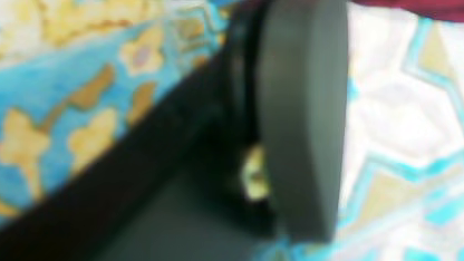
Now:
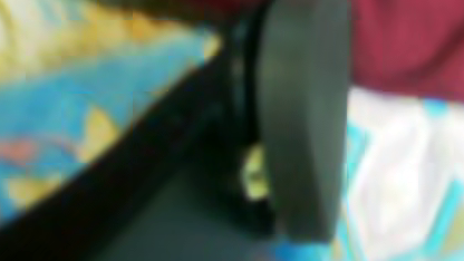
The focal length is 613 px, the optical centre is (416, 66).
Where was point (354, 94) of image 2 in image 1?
hidden
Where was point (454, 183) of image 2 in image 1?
[370, 154]
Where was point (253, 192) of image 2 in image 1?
on the gripper
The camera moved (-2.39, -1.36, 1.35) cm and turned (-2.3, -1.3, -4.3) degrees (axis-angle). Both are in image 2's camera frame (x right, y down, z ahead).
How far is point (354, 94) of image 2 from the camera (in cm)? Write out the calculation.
Match in image 1: hidden, so can't triangulate
Estimated depth ~ 17.1 cm
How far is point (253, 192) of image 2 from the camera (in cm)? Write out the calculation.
Match in image 1: it moves with the camera, so can't triangulate
Estimated depth ~ 9.4 cm
